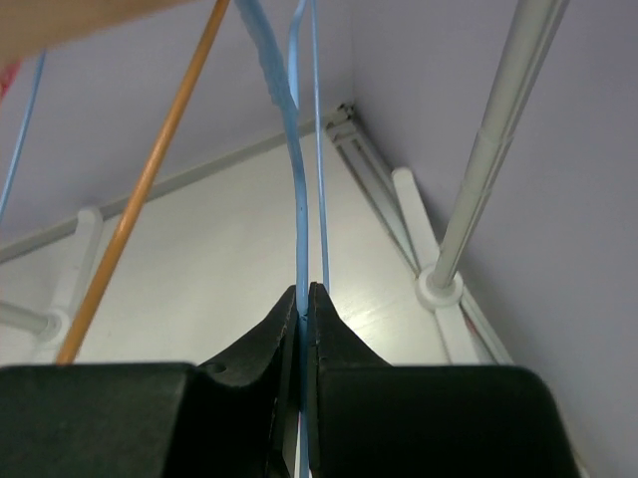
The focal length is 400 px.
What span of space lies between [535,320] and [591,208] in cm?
17.1

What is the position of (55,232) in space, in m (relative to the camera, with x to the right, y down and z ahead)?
(-0.421, -0.015, 0.618)

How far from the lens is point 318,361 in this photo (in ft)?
0.258

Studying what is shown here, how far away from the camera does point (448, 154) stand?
45.1 cm

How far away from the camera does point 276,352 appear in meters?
0.084

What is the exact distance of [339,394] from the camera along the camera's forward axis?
0.105ft

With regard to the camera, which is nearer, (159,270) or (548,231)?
(548,231)

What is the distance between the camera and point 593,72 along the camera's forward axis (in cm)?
23.9

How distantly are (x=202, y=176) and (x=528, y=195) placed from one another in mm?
478

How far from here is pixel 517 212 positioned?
1.207 ft

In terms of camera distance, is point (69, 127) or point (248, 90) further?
point (248, 90)

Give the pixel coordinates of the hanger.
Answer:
(299, 179)

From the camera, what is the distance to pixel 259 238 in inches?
22.66

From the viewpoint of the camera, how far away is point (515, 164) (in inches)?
13.48

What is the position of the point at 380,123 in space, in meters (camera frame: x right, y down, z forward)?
(0.092, -0.182, 0.607)

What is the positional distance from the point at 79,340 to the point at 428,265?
396 millimetres

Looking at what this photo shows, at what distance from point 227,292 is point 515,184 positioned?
0.379 m

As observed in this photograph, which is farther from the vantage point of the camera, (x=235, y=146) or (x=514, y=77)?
(x=235, y=146)
